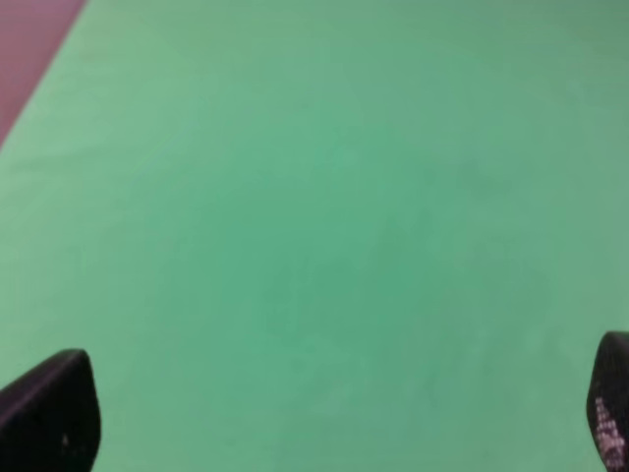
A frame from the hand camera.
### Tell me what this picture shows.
It shows a mostly empty green surface, with a pinkish-purple patch in the top left corner and a dark gripper finger in each bottom corner.

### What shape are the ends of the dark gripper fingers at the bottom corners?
The ends of the gripper fingers are rounded.

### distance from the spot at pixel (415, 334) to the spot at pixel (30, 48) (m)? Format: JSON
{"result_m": 0.387}

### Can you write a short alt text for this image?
A blurry, plain green surface seen between two dark gripper fingertips.

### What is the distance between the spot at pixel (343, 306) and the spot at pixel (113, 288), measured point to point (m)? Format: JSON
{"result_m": 0.149}

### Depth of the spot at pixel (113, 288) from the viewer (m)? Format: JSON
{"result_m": 0.388}

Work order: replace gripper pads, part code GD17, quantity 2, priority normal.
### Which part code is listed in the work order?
The part code listed is GD17.

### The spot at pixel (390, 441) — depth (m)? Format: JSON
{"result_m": 0.345}

